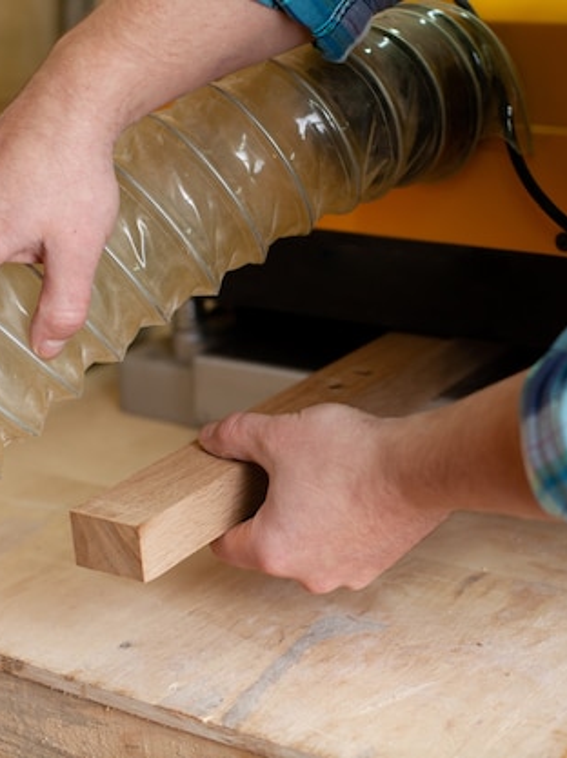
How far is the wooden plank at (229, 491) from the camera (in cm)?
152.6
